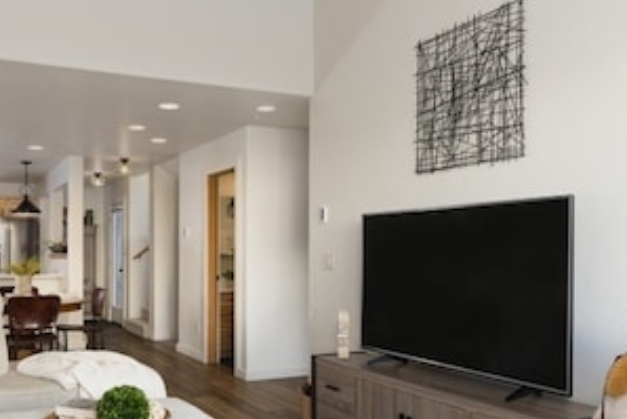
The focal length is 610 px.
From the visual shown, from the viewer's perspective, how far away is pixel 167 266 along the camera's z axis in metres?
7.61

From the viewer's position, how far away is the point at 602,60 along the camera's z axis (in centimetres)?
298

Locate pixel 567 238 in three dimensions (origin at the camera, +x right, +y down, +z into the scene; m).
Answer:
(0.99, 0.13, 2.69)

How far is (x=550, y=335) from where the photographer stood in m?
2.73

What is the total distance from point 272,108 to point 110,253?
18.6ft

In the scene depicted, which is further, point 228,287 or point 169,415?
point 228,287

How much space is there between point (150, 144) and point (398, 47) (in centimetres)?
335

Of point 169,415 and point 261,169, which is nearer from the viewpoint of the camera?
point 169,415

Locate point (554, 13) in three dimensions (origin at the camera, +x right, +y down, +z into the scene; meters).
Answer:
(1.07, -0.89, 3.19)

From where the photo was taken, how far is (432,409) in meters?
2.97

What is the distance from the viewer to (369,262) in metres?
3.78

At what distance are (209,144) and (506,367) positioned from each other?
167 inches

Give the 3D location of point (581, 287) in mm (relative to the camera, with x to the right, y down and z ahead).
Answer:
(1170, 365, 3008)

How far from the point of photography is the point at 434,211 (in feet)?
11.0

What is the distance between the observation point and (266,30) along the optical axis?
467cm

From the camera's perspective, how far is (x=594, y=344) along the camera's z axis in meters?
2.94

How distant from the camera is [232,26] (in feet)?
14.8

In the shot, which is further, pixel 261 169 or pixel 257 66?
pixel 261 169

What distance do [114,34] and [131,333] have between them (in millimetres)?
5358

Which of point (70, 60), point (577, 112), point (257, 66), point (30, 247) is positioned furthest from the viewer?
point (30, 247)

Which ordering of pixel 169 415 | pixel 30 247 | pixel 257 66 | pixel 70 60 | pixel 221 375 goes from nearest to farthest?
pixel 169 415, pixel 70 60, pixel 257 66, pixel 221 375, pixel 30 247

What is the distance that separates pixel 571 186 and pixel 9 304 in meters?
3.65

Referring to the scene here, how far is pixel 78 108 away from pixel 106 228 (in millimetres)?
5448
